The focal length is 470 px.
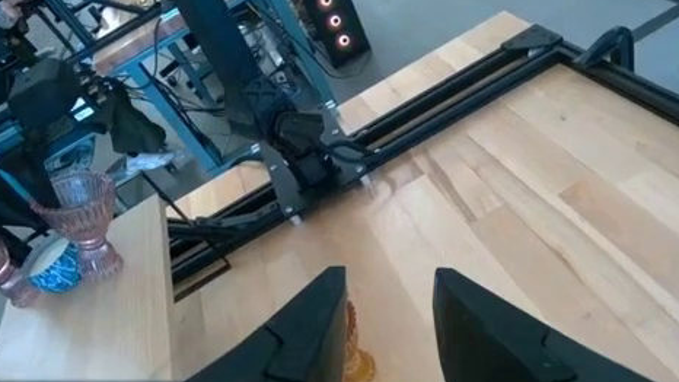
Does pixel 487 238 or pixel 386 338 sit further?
pixel 487 238

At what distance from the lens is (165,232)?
19.33 inches

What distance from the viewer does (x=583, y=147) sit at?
52.3 centimetres

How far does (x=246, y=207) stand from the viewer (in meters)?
0.68

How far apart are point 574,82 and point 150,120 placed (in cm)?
204.9

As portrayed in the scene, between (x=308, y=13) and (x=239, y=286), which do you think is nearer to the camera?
(x=239, y=286)

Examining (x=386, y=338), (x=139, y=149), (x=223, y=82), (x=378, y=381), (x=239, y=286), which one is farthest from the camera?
(x=139, y=149)

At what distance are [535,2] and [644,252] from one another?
245.2cm

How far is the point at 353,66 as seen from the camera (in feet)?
9.17

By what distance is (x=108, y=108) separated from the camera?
6.332 ft

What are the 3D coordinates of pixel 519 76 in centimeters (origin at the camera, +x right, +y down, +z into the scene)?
(24.5, -15.5, 64.1)

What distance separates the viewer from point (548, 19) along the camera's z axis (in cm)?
233.2

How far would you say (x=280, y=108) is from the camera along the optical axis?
1.845 feet

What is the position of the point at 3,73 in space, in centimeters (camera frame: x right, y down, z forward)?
(-122.0, -42.5, 174.4)

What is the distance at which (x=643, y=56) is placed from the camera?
6.187 ft

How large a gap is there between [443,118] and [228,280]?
35.9 cm

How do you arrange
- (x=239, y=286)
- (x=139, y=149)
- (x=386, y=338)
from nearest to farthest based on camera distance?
(x=386, y=338), (x=239, y=286), (x=139, y=149)

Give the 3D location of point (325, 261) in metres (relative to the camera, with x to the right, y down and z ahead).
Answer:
(-0.016, 0.085, 0.567)

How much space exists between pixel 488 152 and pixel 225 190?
413 mm

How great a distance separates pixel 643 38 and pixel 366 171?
1918 mm

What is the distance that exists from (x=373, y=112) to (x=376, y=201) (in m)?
0.19

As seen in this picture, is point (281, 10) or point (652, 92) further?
point (281, 10)

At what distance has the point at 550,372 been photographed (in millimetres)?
60
